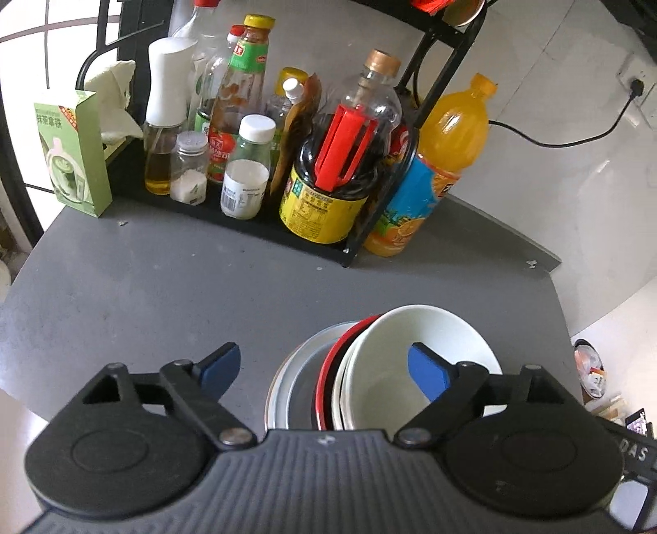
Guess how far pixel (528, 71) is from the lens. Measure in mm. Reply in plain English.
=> Pixel (528, 71) appears at a camera distance of 316 mm.
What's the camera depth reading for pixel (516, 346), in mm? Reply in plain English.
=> Pixel (516, 346) is at a depth of 447 mm.
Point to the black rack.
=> (228, 222)
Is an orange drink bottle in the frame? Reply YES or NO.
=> YES.
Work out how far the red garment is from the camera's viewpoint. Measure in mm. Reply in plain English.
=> I can't see the red garment here.
